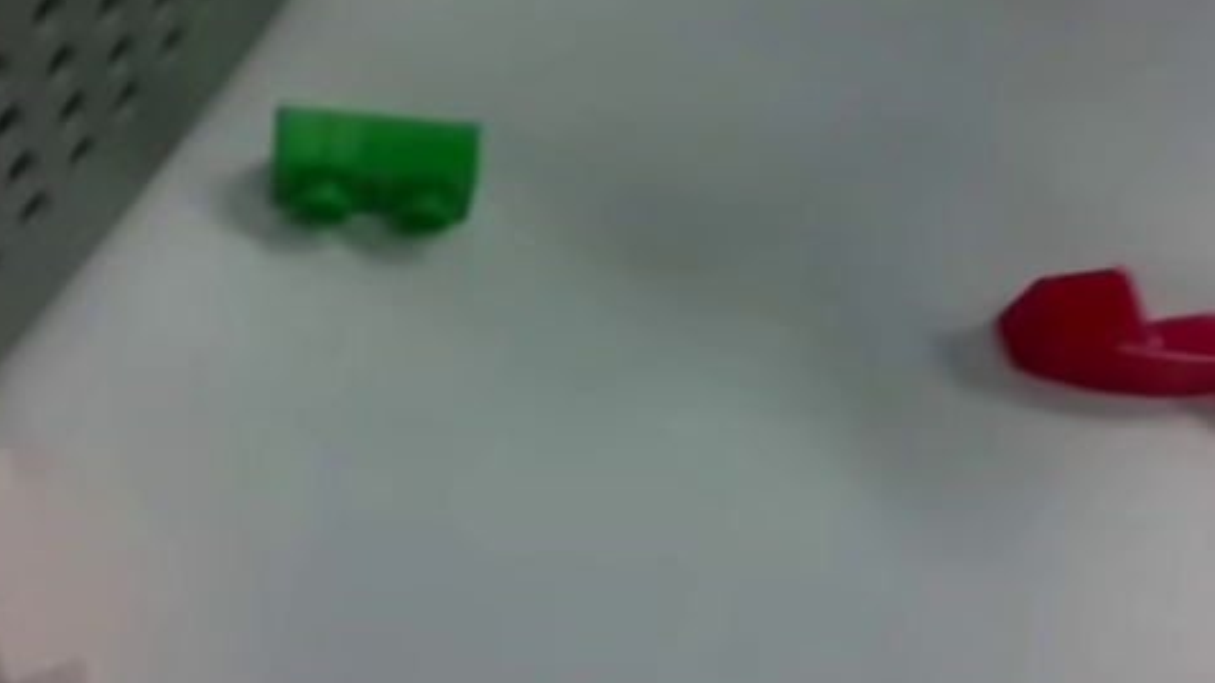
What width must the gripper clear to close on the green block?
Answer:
0.015 m
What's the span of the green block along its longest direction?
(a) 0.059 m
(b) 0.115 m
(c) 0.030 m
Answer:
(c) 0.030 m
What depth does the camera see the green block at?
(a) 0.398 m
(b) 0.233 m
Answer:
(b) 0.233 m
